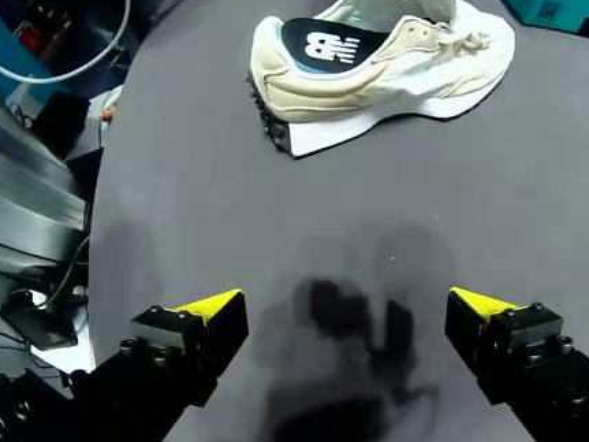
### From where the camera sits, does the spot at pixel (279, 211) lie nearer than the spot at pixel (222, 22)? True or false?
True.

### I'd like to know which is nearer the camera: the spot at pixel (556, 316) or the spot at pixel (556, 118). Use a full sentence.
Of the spot at pixel (556, 316) and the spot at pixel (556, 118), the camera is closer to the spot at pixel (556, 316).

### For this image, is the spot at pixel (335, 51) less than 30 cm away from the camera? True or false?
True.

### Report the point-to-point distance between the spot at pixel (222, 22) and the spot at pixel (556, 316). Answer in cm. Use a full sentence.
The estimated distance from the spot at pixel (556, 316) to the spot at pixel (222, 22) is 48.2 cm.

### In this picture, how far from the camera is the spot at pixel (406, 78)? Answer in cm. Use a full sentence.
As far as I can tell, the spot at pixel (406, 78) is 19.3 cm from the camera.

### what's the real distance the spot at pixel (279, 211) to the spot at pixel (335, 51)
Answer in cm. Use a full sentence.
The segment joining the spot at pixel (279, 211) and the spot at pixel (335, 51) has a length of 14.6 cm.

